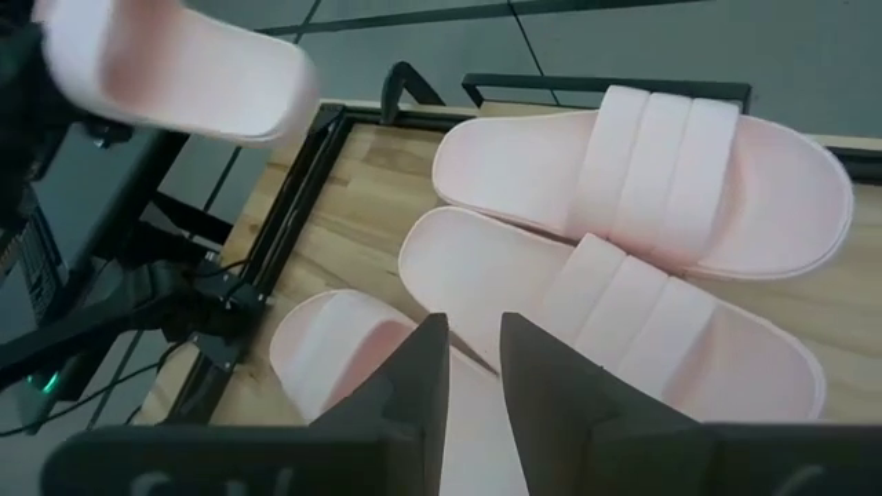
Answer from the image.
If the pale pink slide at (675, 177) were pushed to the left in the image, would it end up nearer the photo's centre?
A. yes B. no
A. yes
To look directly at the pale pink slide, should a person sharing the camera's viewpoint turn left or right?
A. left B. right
B. right
